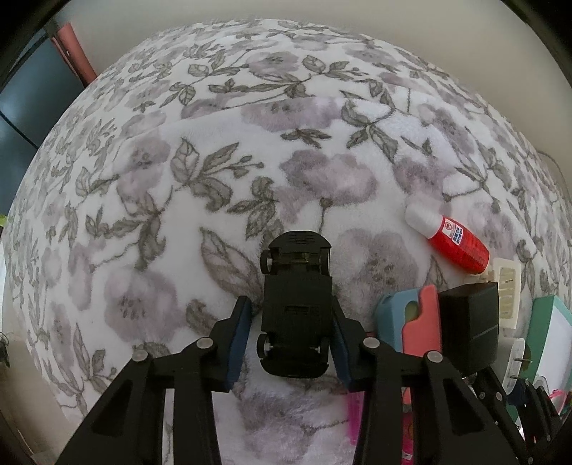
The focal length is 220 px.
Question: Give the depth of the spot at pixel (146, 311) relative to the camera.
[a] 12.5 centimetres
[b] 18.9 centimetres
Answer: a

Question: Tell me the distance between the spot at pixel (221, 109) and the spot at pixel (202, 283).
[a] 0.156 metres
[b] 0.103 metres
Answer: a

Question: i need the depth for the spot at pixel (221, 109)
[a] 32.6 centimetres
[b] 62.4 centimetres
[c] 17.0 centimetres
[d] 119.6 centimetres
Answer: c

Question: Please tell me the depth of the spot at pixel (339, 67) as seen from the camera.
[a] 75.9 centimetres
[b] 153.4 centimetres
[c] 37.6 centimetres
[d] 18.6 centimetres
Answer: d

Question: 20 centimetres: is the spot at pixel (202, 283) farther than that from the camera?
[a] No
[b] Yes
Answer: a

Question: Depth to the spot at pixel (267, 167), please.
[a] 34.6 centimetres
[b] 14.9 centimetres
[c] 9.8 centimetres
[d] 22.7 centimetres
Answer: b

